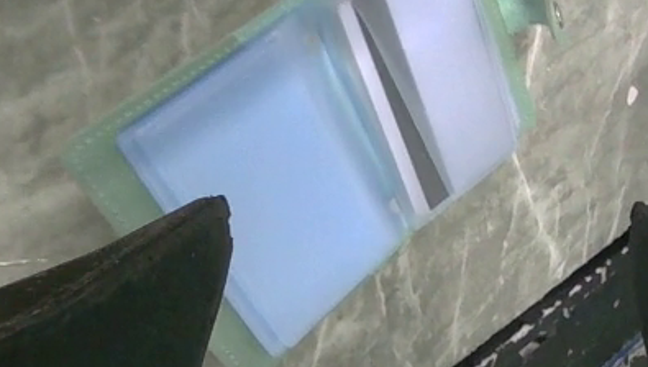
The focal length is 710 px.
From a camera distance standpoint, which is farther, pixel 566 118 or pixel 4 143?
pixel 566 118

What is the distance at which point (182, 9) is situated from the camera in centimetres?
21.1

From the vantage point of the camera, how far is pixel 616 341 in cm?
37.6

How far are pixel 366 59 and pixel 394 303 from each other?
10.1 centimetres

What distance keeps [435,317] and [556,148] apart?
0.096m

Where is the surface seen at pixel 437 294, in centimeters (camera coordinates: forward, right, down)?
(29.3, 4.7, 4.6)

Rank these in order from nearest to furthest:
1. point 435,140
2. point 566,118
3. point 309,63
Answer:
point 309,63, point 435,140, point 566,118

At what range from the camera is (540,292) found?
1.085 feet

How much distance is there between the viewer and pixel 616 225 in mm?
354

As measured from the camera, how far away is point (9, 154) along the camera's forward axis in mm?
197

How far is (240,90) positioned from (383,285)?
0.104m

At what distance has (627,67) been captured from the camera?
13.06 inches

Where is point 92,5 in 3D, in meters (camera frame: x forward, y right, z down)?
(0.199, -0.060, -0.048)

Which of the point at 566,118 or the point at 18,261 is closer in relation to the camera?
the point at 18,261

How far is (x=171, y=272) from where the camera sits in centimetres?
12.7

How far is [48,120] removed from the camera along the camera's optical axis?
201mm

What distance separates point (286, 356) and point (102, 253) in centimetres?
15.2

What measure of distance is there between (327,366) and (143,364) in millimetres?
160

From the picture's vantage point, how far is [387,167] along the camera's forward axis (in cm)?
25.1

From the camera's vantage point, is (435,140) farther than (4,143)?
Yes

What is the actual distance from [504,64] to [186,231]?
178 millimetres

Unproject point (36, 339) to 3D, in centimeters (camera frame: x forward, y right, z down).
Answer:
(9.0, -3.2, 1.8)

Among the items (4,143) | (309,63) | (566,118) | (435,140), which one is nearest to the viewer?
(4,143)
